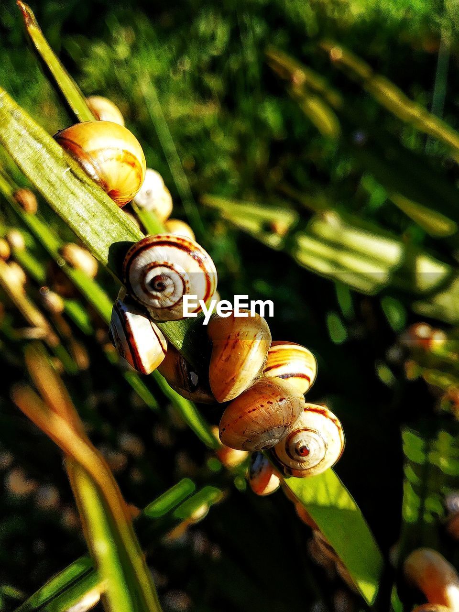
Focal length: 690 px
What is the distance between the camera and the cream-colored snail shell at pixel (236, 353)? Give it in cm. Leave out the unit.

11.9

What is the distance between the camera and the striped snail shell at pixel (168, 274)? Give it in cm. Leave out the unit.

11.6

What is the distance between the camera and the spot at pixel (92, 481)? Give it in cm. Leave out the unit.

15.0

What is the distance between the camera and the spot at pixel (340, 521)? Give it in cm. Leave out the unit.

15.3

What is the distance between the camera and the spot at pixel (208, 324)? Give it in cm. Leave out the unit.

12.7

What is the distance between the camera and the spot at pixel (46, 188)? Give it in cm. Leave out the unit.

11.4

